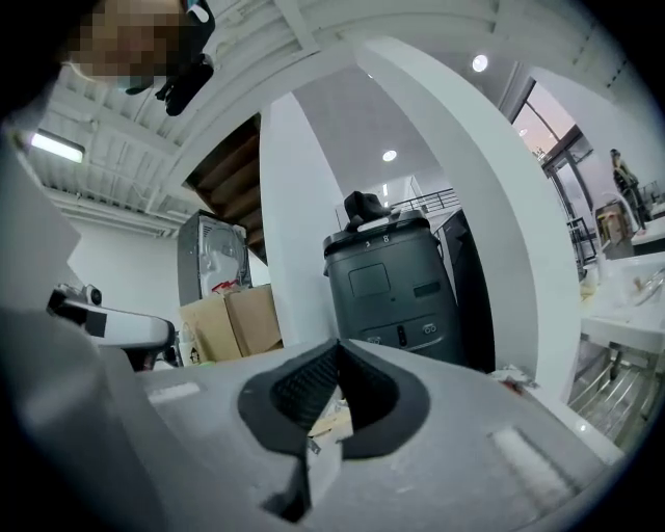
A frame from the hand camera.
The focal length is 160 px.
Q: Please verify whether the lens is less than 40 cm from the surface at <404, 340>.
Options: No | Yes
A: No
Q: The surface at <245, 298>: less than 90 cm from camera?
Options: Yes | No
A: Yes
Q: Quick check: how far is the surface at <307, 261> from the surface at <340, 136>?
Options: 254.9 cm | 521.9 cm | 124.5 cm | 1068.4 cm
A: 521.9 cm
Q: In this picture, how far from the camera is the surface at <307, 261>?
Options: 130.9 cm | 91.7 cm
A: 91.7 cm
